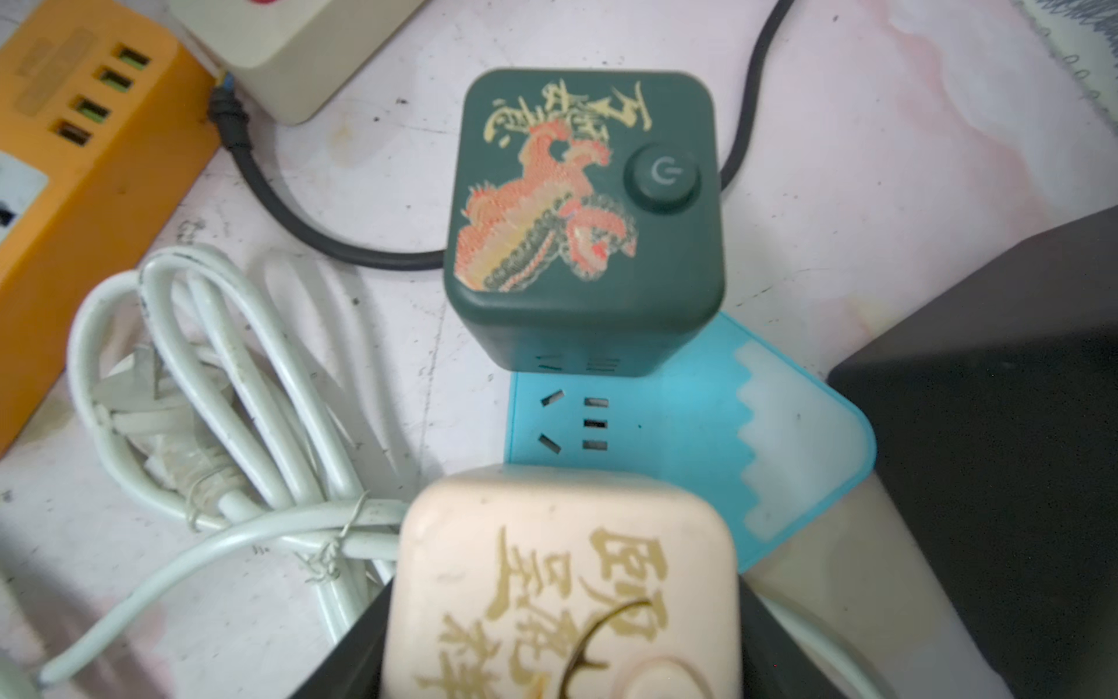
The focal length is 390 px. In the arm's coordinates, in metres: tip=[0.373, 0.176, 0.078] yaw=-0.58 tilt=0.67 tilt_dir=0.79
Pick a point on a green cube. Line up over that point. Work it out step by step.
Green cube: at (584, 275)
Spot straight below the gripper: (555, 565)
Offset right in the image ≈ 0.000 m
Offset up in the image ≈ 0.059 m
Image right, in the arm's axes = (cos(yaw), sin(yaw)) = (cos(-0.58), sin(-0.58)) = (0.836, -0.548)
Image up, in the arm's axes = (-sin(yaw), cos(yaw)) = (0.548, 0.836)
Move = offset right × image right + offset up × image up = 0.000 × (0.836, -0.548) + 0.059 × (0.548, 0.836) = (0.032, 0.049) m
Target = tip + move = (0.373, 0.176) + (0.032, 0.049) = (0.405, 0.225) m
Length of the move = √(0.032² + 0.049²) = 0.059 m
Lined up before the move (within 0.02 m)? 0.059 ≥ 0.02, so no
